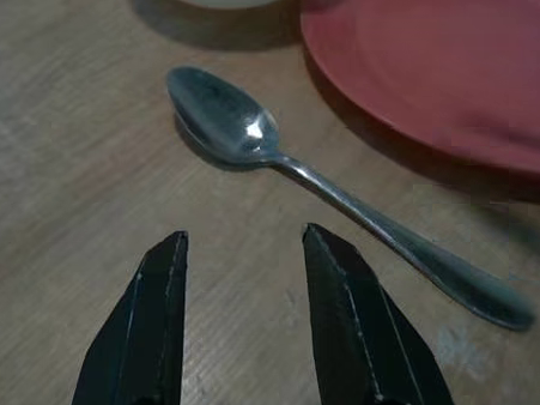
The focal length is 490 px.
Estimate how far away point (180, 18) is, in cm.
31.9
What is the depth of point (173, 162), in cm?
24.8
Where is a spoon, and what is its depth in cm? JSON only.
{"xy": [219, 119], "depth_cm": 24.5}
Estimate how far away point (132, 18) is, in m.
0.32
